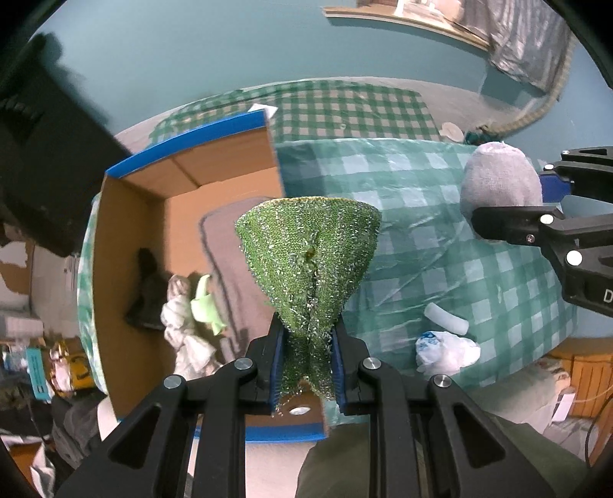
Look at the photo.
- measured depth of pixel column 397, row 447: 1.6 in
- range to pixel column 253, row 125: 8.8 in
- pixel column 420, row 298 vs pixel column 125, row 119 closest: Pixel column 420, row 298
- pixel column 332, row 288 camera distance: 4.2 in
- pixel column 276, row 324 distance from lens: 4.1 in
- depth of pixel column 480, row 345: 9.7 in
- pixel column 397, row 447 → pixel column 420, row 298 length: 10.2 in
